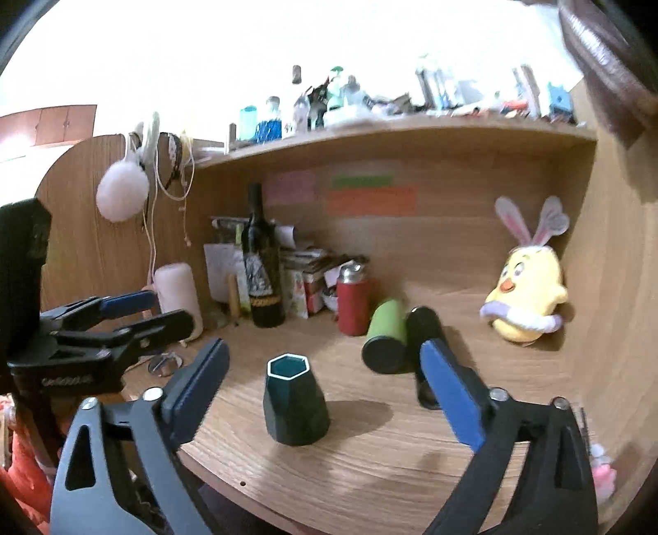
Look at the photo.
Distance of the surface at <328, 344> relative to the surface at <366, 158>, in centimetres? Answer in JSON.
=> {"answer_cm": 39.1}
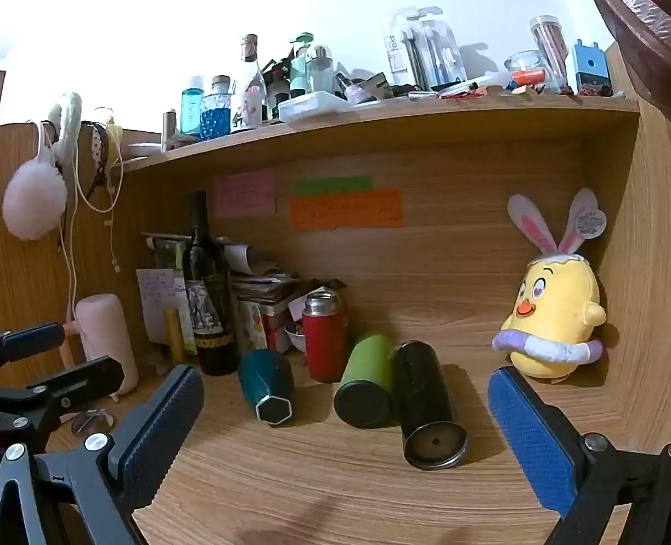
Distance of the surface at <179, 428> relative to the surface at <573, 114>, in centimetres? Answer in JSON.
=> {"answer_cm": 42.4}
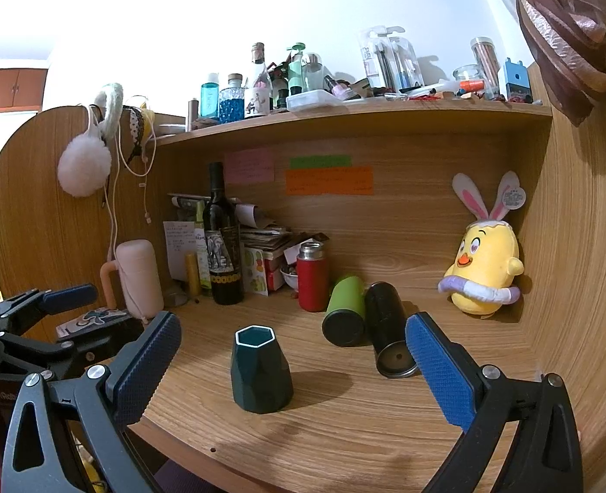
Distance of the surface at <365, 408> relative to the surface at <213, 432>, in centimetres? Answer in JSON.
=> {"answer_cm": 17.4}
